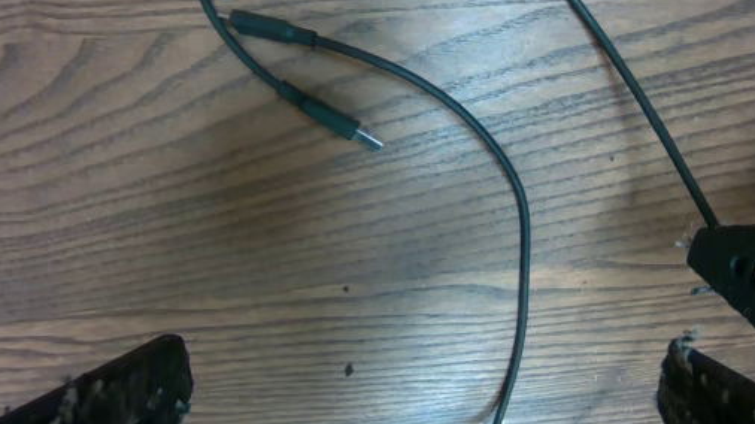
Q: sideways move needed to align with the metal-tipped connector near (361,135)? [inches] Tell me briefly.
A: Should be 1.2 in to the left.
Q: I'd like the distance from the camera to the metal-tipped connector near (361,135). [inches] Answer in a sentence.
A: The depth is 8.5 in.
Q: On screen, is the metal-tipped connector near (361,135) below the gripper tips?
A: No.
